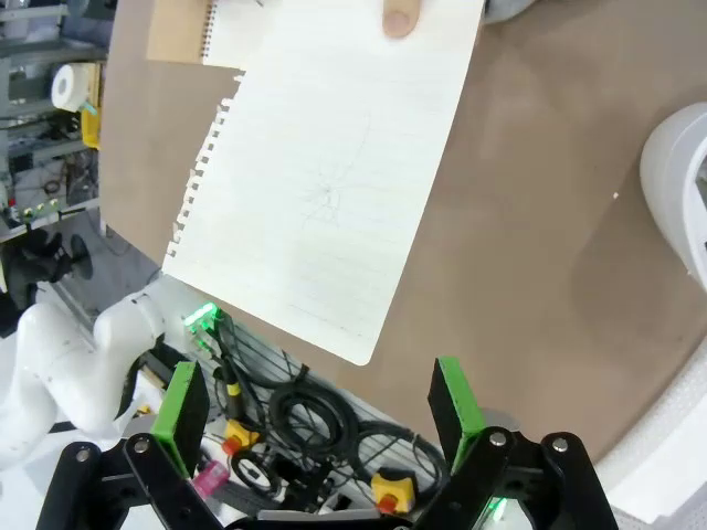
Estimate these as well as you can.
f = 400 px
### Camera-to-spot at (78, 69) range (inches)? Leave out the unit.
51.8

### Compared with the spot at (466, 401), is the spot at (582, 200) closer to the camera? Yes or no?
No.

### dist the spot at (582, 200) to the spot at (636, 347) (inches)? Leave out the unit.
6.3

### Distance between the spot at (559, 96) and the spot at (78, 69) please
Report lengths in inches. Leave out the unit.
74.8

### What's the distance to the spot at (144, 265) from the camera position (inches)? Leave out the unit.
83.2

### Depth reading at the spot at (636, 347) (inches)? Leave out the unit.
13.0

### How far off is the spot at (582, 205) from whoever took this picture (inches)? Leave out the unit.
12.4

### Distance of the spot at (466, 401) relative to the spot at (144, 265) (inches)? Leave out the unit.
93.0

